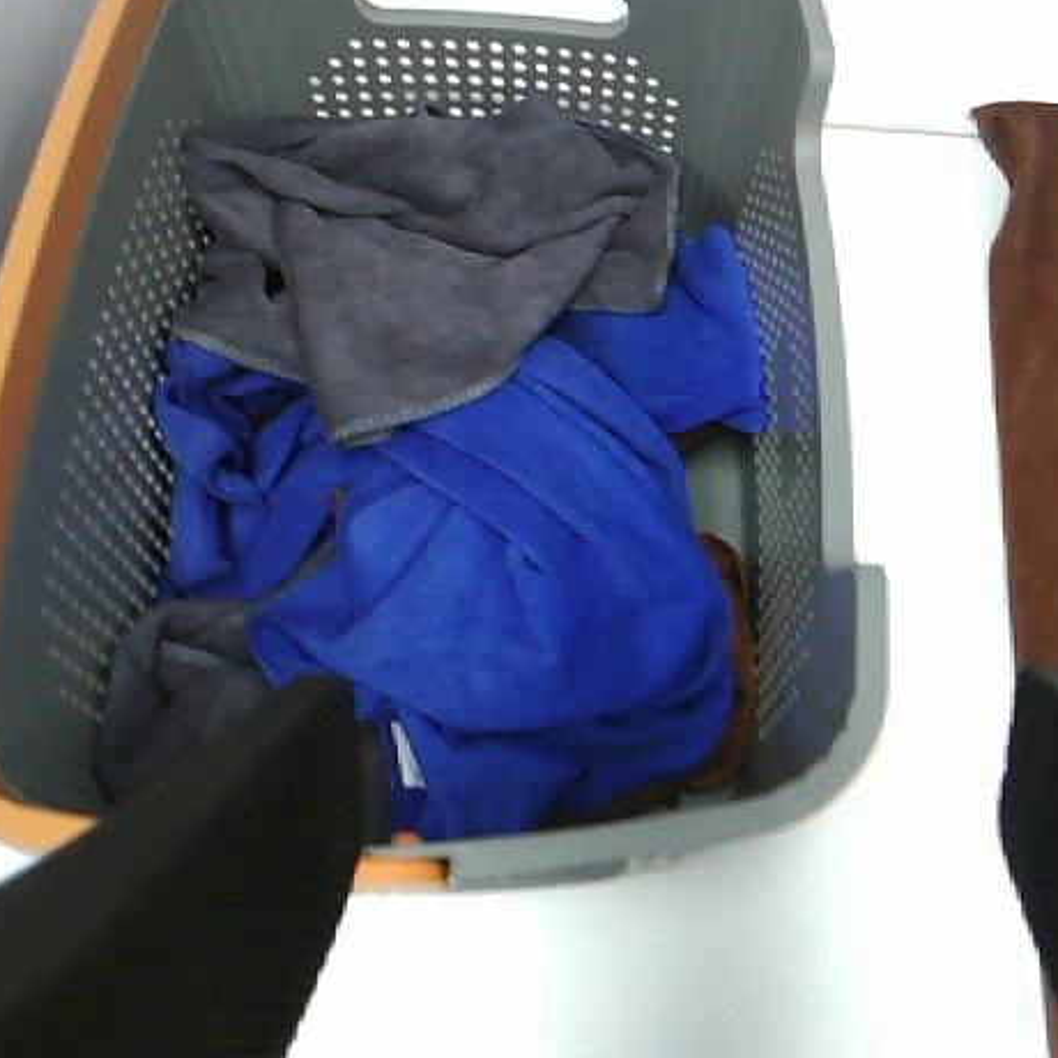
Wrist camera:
**Drag the grey perforated basket located at <714, 70> horizontally toward the nearest side edge of the frame. Which of its sides is at the back, left or right?
[A] right [B] left**
[B] left

**After the wrist spins the camera 180 degrees about its viewing axis, where does the grey perforated basket located at <714, 70> appear, right or left?
[A] right [B] left**
[B] left

